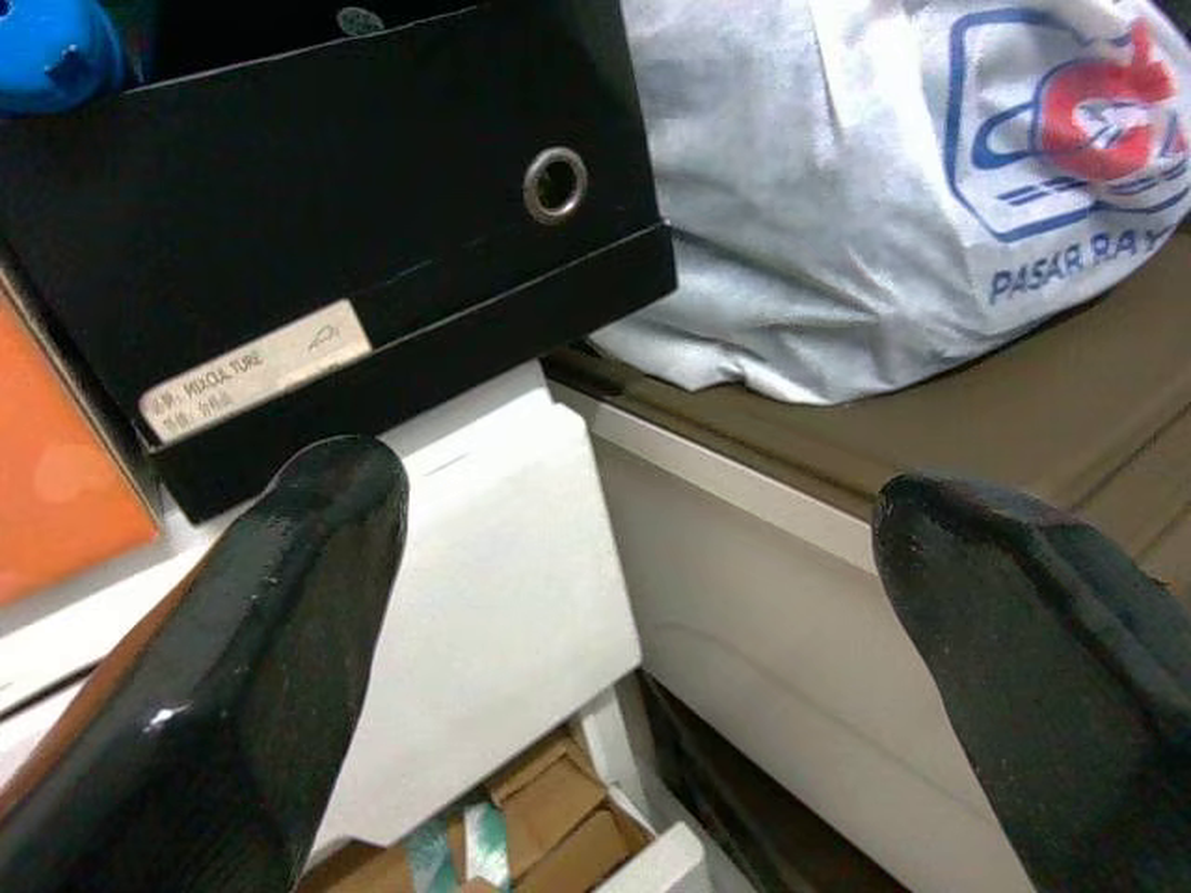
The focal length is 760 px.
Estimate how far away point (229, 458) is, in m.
0.251
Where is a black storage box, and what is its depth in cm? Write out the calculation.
Location: (415, 205)
Edge pixels: (291, 54), (384, 426)
Size in pixels = √((384 − 291)² + (426 − 54)²) = 383 px
Real size ≈ 12.2 cm
Distance = focal length × real size ÷ size in pixels = 760 × 12.2 ÷ 383 = 24.2 cm
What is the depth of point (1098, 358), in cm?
35.0
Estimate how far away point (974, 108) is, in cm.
32.0
